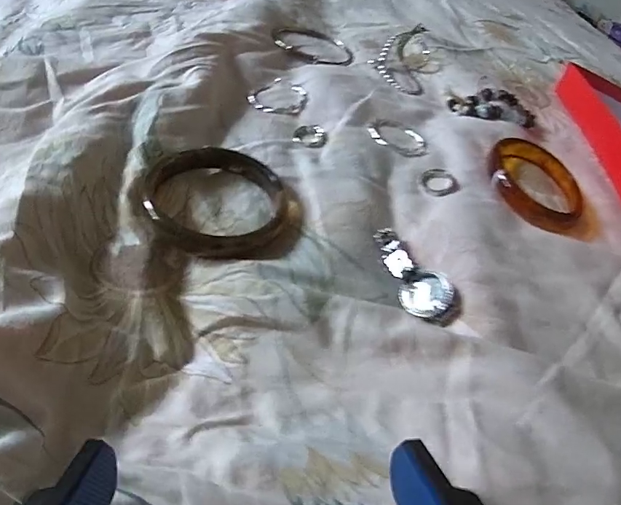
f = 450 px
What is the distance between the camera and pixel (428, 132), in mm? Number only.
302

Okay, pixel (405, 294) versus pixel (426, 205): which one's closer to the camera?
pixel (405, 294)

Report the point-to-point distance between pixel (428, 132) and pixel (424, 416). [mm] Number only.
210

From this vantage point, how far off is pixel (77, 390), in mm? Number only.
143

I want to know how far pixel (424, 416) is from the camera. [mm] Number only.
155

How long would a straight line from pixel (426, 205) to pixel (405, 294) be, in mm? Number only.
67

What's the z-distance of pixel (404, 406) from the camera, in mm? Number only.
159

